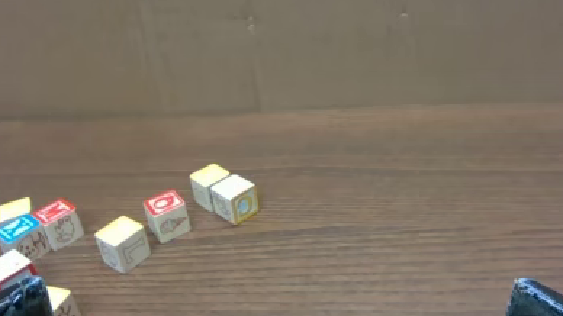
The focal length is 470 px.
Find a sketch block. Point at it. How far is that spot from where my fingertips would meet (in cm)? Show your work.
Where the fingertips would meet: pixel (275, 304), depth: about 9.5 cm
Sketch block: pixel (121, 237), depth: about 38.2 cm
Ahead = object depth - fingertip depth = 38.2 - 9.5 = 28.7 cm
Right of the fingertips: about -12.6 cm
Down from the fingertips: about 5.1 cm
Distance = sqrt(ahead^2 + right^2 + down^2) = sqrt(28.7^2 + (-12.6)^2 + 5.1^2) = 31.8 cm
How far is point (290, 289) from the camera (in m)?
0.349
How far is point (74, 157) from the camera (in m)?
0.600
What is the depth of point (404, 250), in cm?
37.1
